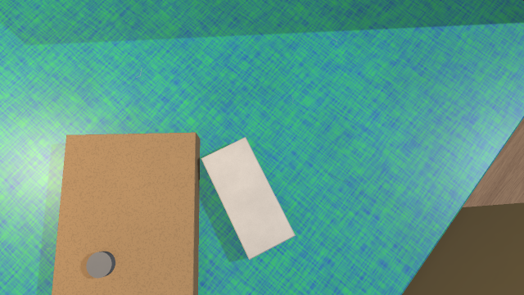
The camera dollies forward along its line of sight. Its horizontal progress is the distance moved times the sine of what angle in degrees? 12
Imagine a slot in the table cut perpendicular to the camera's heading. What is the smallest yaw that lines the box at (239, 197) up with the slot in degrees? 63
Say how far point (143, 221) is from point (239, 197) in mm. 91
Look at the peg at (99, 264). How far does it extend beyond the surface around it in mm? 9
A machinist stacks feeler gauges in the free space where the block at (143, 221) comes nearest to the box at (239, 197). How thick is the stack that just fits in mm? 4
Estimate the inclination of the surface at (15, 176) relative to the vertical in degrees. 90
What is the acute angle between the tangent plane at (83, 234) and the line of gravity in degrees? 90
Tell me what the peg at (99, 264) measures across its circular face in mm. 22
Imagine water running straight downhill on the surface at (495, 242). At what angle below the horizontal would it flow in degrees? 90
